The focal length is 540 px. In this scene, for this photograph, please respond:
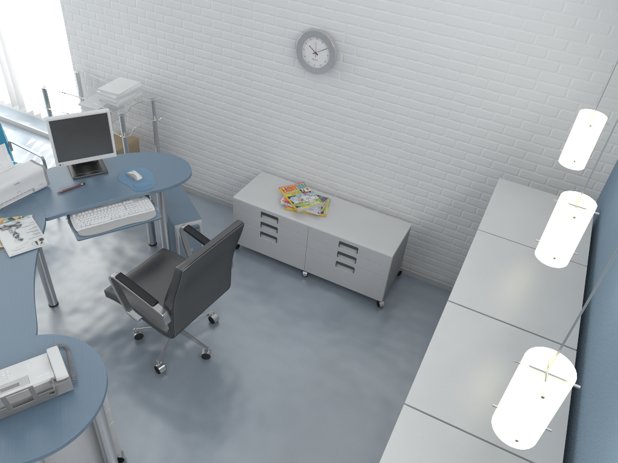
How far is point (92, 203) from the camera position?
3216mm

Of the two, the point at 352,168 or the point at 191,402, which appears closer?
the point at 191,402

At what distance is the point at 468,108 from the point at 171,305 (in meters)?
2.07

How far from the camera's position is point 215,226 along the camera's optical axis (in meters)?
4.36

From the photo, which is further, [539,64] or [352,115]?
[352,115]

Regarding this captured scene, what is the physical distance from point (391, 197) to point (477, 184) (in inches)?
24.1

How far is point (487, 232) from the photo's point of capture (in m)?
2.66

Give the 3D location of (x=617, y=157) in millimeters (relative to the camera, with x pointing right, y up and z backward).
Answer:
(1719, 416, -2987)

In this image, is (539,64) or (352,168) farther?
(352,168)

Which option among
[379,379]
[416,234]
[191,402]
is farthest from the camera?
[416,234]

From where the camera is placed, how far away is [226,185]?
4.50m

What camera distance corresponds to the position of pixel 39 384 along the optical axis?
6.99 feet

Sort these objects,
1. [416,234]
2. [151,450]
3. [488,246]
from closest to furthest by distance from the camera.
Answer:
[488,246]
[151,450]
[416,234]

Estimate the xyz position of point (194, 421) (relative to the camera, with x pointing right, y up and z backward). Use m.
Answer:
(-0.64, -1.06, -2.98)

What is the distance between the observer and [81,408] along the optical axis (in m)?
2.15

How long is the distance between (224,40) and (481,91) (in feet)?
5.88

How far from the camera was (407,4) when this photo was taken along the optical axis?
3063 millimetres

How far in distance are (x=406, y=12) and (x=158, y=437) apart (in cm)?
275

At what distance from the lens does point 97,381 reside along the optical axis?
7.40 ft

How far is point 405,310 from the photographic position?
3787 millimetres

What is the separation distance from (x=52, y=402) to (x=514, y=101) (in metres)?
2.80

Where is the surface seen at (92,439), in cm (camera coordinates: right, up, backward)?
(-99, -95, -245)

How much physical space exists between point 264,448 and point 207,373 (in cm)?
59
